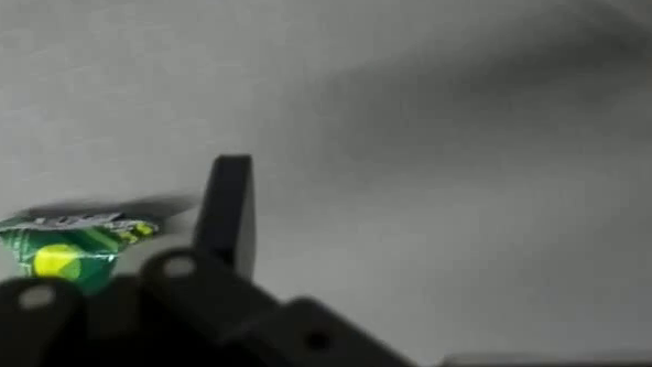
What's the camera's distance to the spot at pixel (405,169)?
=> Maybe 25.3 cm.
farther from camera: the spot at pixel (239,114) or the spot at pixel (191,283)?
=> The more distant is the spot at pixel (239,114).
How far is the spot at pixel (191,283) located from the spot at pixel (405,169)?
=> Straight line: 15.0 cm.
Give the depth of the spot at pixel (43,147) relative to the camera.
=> Maybe 25.4 cm.
